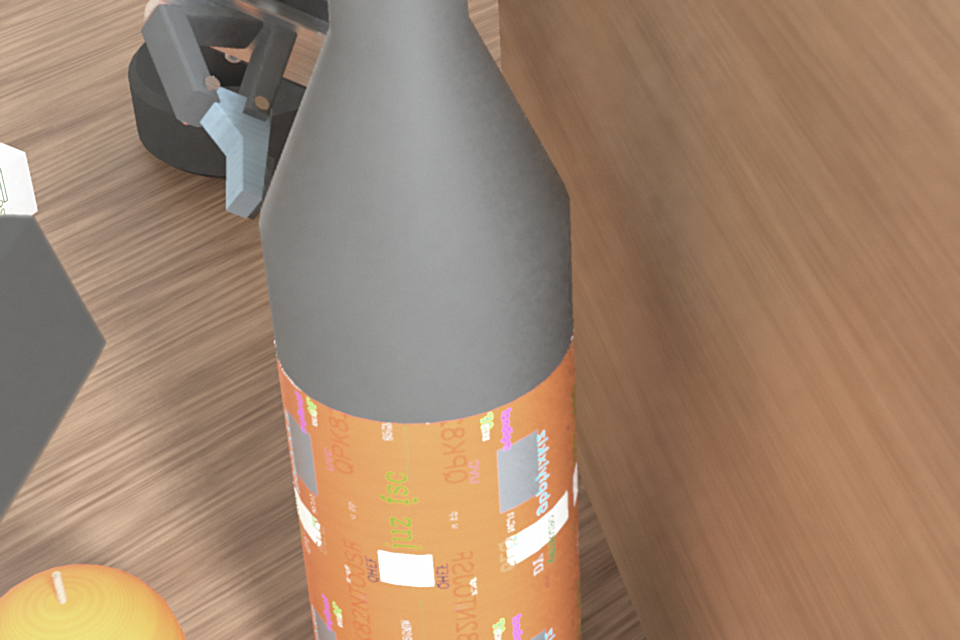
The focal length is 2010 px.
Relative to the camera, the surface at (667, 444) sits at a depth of 22 inches.
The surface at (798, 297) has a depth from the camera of 16 inches.
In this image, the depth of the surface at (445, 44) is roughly 18 inches.
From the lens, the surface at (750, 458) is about 19 inches away.
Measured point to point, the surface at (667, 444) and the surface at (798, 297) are 6 inches apart.
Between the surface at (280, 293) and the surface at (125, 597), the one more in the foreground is the surface at (280, 293).
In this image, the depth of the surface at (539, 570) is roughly 21 inches.
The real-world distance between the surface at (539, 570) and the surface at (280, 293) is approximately 4 inches.
